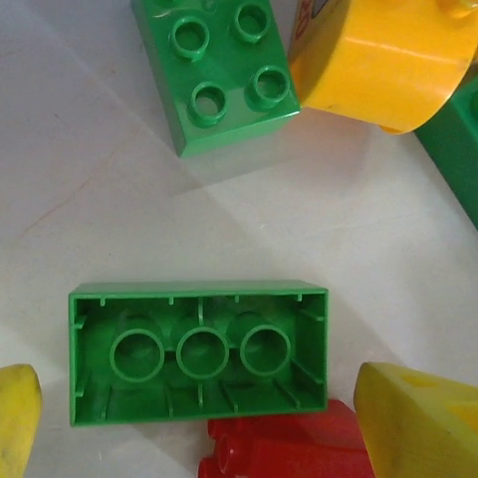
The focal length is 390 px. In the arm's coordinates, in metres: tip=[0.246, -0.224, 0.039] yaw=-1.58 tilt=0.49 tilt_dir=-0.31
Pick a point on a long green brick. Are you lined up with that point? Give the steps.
Long green brick: at (465, 138)
Going straight down, the gripper lands at: (195, 380)
Error right in the image ~ 0.079 m
Error up in the image ~ 0.063 m
Image right, in the arm's axes = (cos(yaw), sin(yaw)) = (cos(-1.58), sin(-1.58)) = (-0.009, -1.000)
Image up, in the arm's axes = (-sin(yaw), cos(yaw)) = (1.000, -0.009)
Move = error right * image right + error up * image up = 0.079 * (-0.009, -1.000) + 0.063 * (1.000, -0.009) = (0.062, -0.080) m
New position = tip + move = (0.246, -0.224) + (0.062, -0.080) = (0.308, -0.304) m
Length of the move = sqrt(0.062**2 + (-0.080)**2) = 0.101 m
Lined up (within 0.02 m)? 0.101 >= 0.02, so no
